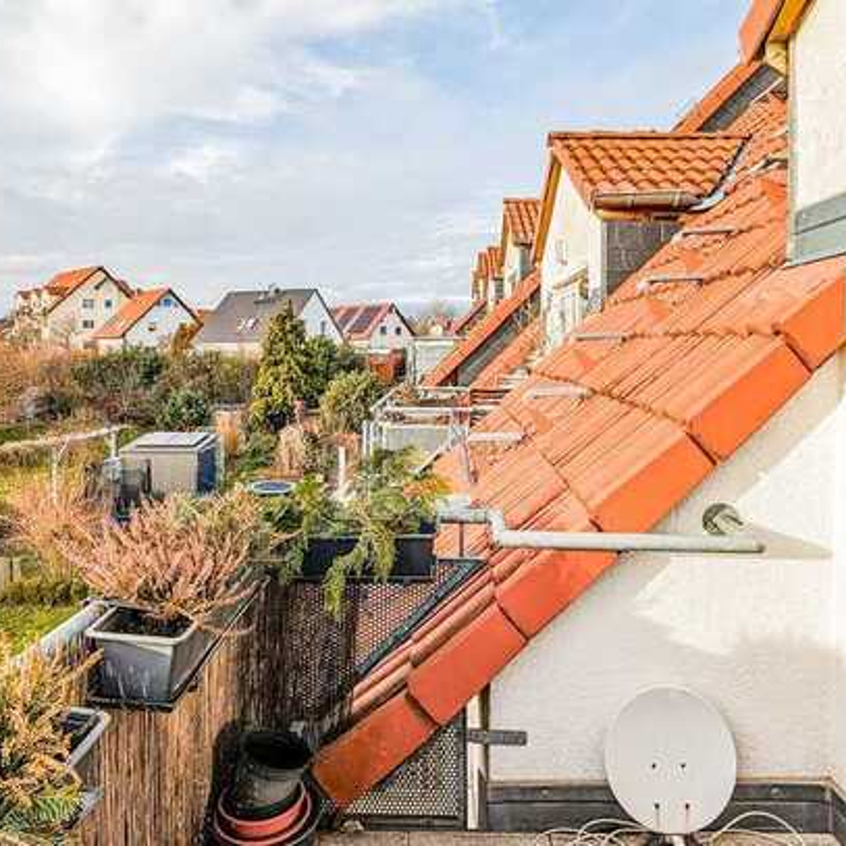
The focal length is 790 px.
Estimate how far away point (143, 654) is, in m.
2.291
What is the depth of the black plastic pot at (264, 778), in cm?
280.7
